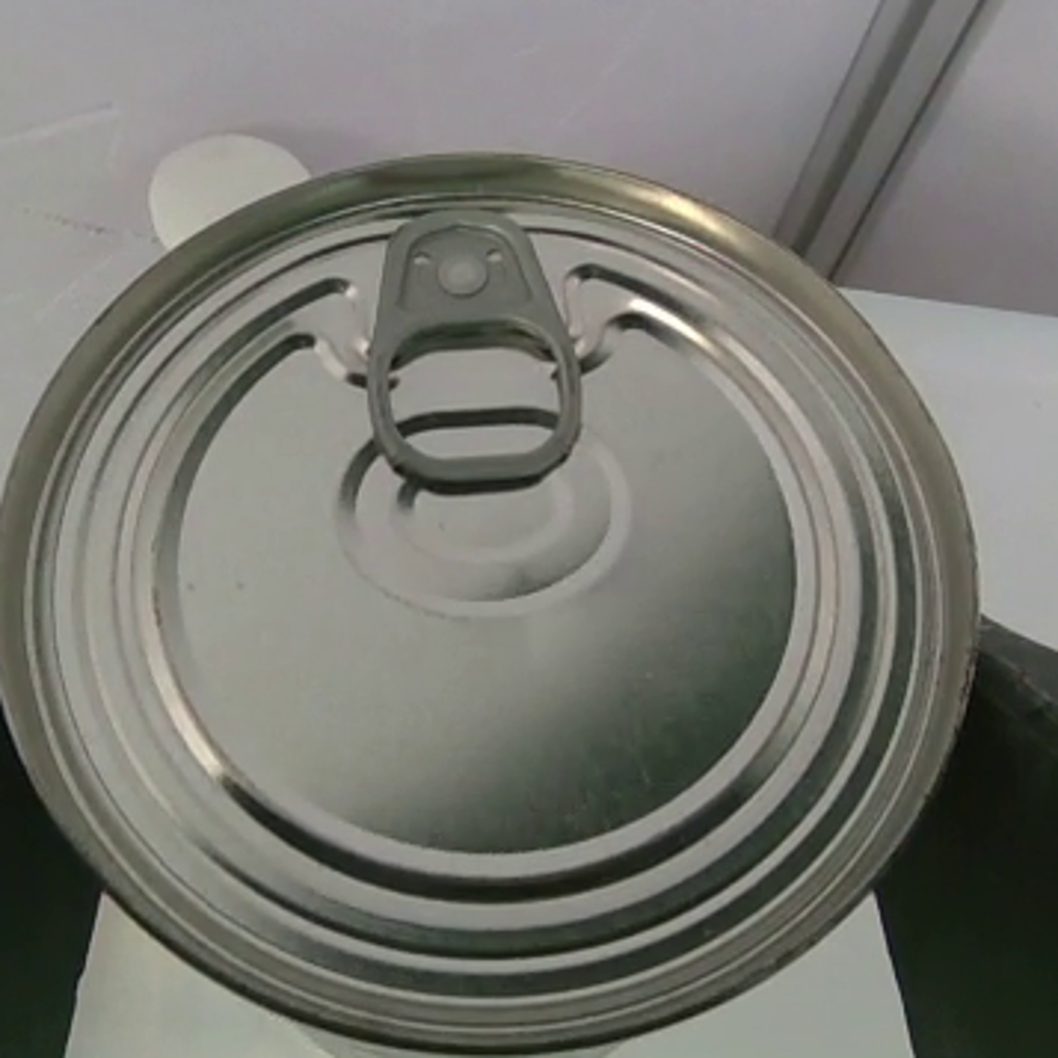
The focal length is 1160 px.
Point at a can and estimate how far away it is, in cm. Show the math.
Pixel: (487, 597)
Edge pixels: (74, 351), (890, 856)
Apparent size = √((890 − 74)² + (856 − 351)²) = 960 px
Real size ≈ 8.1 cm
Distance from the camera = focal length × real size ÷ apparent size = 1160 × 8.1 ÷ 960 = 9.8 cm
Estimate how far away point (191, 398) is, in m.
0.103
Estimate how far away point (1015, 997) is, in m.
0.094
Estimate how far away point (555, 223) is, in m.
0.112
